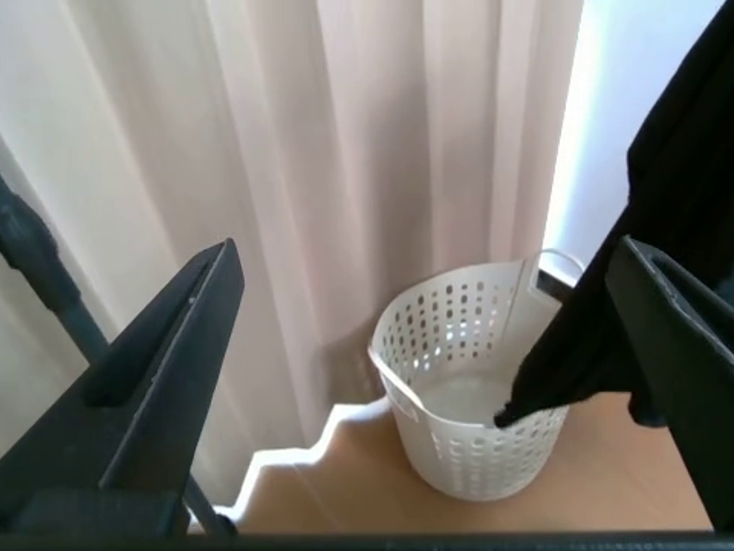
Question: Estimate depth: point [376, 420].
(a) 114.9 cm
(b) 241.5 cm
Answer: a

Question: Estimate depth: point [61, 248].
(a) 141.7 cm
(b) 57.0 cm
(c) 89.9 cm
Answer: b

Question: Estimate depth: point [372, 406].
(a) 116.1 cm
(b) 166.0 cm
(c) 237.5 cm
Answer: a

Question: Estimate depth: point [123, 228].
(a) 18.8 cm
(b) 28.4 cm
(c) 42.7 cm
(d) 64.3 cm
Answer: d

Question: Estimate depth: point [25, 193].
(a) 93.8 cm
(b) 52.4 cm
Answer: b

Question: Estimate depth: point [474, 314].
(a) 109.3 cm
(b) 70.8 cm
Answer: a

